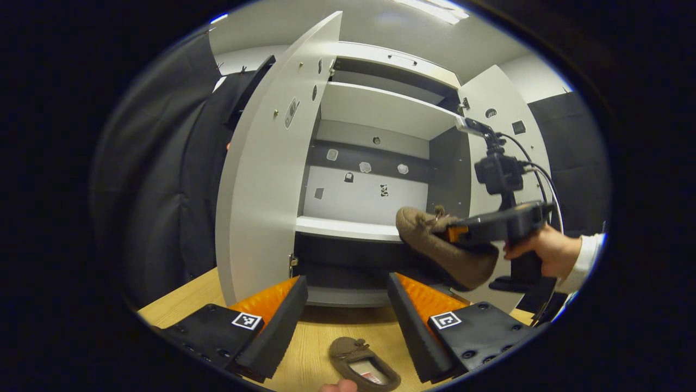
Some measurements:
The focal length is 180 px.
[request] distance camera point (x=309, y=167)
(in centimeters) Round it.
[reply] Estimated at 69cm.
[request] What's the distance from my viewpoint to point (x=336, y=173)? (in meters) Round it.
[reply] 0.76m, roughly.
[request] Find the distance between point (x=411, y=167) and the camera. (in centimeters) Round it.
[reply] 81cm or so.
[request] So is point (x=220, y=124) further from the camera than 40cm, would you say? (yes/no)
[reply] yes
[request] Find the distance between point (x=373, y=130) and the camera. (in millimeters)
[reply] I'd say 781mm.
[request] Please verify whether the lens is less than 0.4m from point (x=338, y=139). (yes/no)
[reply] no
